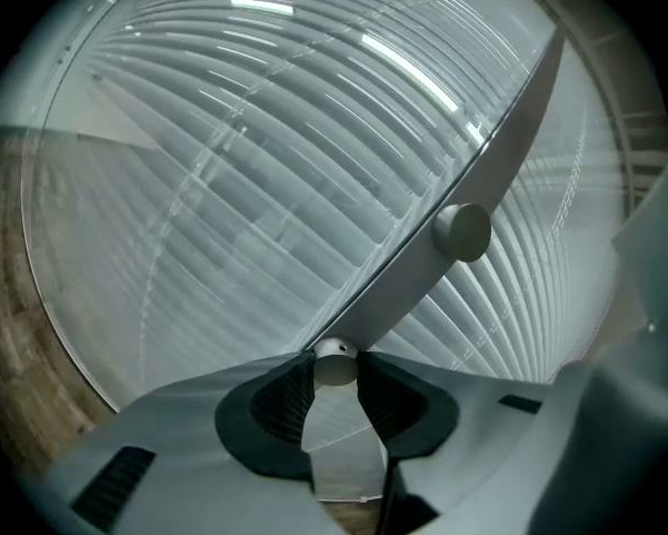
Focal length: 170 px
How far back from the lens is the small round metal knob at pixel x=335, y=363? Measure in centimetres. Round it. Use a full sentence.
Looking through the camera, the small round metal knob at pixel x=335, y=363 is about 9 cm away.
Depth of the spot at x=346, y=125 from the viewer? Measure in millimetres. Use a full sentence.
The spot at x=346, y=125 lies at roughly 96 mm from the camera.
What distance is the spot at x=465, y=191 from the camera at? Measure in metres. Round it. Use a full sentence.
From where the picture was taken, the spot at x=465, y=191 is about 0.08 m away.
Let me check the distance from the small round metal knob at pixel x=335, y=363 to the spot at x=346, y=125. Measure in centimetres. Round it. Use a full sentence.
The distance from the small round metal knob at pixel x=335, y=363 to the spot at x=346, y=125 is 15 cm.
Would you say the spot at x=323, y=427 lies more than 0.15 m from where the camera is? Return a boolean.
True
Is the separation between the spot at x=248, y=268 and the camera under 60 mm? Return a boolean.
False
